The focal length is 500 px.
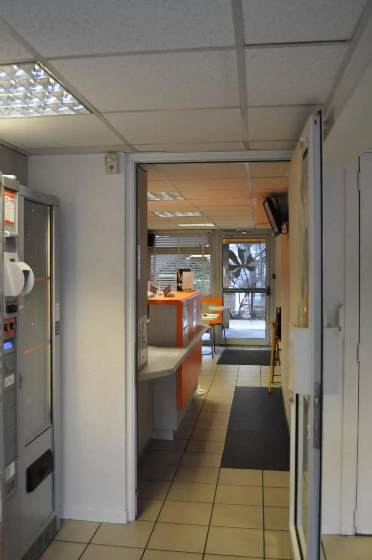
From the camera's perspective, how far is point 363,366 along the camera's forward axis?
3.27m

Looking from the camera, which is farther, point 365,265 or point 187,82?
point 365,265

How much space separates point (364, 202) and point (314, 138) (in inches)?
52.4

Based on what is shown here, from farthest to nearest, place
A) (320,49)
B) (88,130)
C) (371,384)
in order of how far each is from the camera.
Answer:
(371,384), (88,130), (320,49)

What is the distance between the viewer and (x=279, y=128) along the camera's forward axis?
110 inches

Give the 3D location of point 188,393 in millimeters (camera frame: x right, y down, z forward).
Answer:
(22, 1263, 5657)

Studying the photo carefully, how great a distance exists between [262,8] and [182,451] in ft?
13.6

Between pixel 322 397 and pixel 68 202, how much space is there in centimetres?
209

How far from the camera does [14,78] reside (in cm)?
203

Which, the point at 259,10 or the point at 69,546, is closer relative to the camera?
the point at 259,10

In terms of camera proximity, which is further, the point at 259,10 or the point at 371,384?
the point at 371,384

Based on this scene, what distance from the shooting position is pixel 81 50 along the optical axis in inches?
68.5

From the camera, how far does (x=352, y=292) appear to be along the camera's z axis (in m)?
3.25

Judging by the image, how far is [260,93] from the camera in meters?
2.18

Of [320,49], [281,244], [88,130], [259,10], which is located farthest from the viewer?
[281,244]

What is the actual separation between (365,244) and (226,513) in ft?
6.87

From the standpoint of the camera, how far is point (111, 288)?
3352 mm

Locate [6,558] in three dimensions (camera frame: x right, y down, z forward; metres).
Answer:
(-0.89, 1.37, 2.51)

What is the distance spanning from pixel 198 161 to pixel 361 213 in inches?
43.9

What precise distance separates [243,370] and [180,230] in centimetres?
392

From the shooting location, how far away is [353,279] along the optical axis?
325 cm

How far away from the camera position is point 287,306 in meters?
5.38

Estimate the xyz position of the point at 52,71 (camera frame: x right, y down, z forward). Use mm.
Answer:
(-531, -827, 1945)
